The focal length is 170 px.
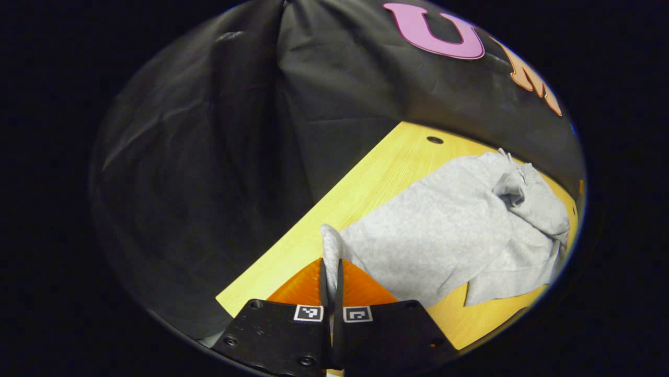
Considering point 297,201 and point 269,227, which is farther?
point 297,201

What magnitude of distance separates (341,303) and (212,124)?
1.415ft

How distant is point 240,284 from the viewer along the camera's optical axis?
0.528ft

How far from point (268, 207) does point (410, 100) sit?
2.178ft

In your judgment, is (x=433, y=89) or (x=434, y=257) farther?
(x=433, y=89)

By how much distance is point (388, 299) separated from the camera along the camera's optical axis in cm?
7.8

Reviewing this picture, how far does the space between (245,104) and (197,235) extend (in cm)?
42.0

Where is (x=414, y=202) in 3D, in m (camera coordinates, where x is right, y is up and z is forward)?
(0.123, -0.019, 0.237)

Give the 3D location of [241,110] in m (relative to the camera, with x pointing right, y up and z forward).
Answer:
(-0.249, 0.245, 0.349)

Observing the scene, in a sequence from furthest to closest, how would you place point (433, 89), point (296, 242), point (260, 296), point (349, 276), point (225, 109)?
1. point (433, 89)
2. point (225, 109)
3. point (296, 242)
4. point (260, 296)
5. point (349, 276)

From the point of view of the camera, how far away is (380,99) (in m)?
0.478

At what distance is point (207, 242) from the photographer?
0.350 metres

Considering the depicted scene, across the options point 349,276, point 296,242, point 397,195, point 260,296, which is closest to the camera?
point 349,276

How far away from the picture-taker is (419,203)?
9.15 inches

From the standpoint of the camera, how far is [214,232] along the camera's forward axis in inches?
14.50

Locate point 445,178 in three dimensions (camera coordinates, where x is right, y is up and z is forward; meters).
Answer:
(0.210, 0.027, 0.267)

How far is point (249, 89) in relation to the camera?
13.31 inches

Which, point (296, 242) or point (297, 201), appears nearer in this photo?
point (296, 242)

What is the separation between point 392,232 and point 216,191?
0.418 m

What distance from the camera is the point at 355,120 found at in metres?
0.546

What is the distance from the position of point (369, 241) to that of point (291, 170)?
546 mm

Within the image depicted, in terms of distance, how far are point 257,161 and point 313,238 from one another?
384mm

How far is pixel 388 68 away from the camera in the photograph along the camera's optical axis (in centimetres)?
37.6
